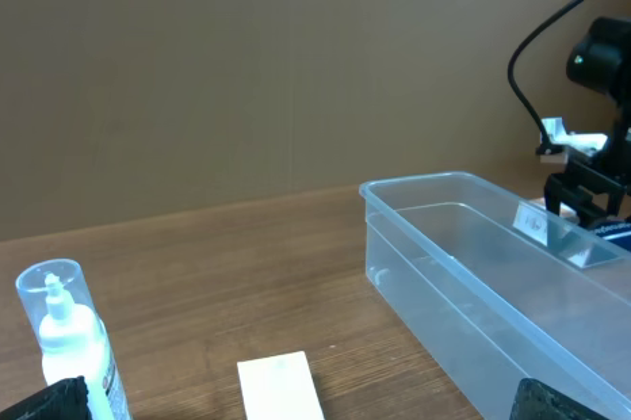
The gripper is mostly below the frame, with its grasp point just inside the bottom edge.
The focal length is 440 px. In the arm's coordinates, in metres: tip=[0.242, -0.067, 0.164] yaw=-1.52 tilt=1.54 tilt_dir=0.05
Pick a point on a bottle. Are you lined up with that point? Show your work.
Bottle: pixel (50, 283)
Spot straight below the gripper: below the image
Offset right in the image ≈ -0.121 m
Offset up in the image ≈ 0.106 m
Image right, in the arm's axes = (cos(yaw), sin(yaw)) = (cos(-1.52), sin(-1.52)) = (0.051, -0.999)
Image up, in the arm's axes = (-sin(yaw), cos(yaw)) = (0.999, 0.051)
Move = offset right × image right + offset up × image up = -0.121 × (0.051, -0.999) + 0.106 × (0.999, 0.051) = (0.100, 0.126) m
Goal = tip + move = (0.242, -0.067) + (0.100, 0.126) = (0.342, 0.059) m
Distance to move = √(0.100² + 0.126²) = 0.161 m
Lined up (within 0.02 m)? 0.161 ≥ 0.02, so no
